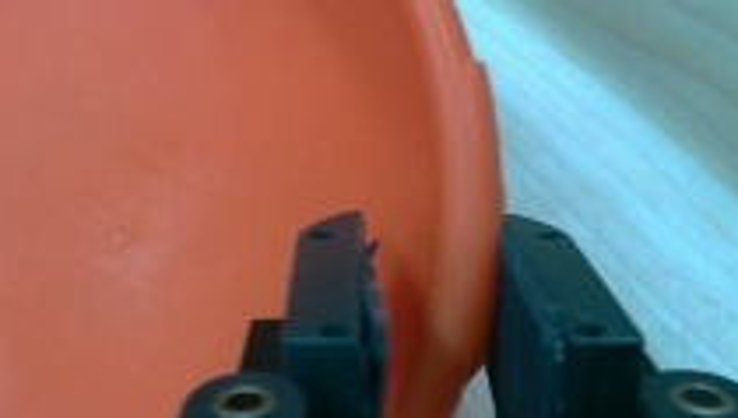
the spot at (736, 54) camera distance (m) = 0.163
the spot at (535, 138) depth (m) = 0.159
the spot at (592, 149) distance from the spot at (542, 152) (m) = 0.010
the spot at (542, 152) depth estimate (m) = 0.157
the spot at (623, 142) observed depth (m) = 0.156
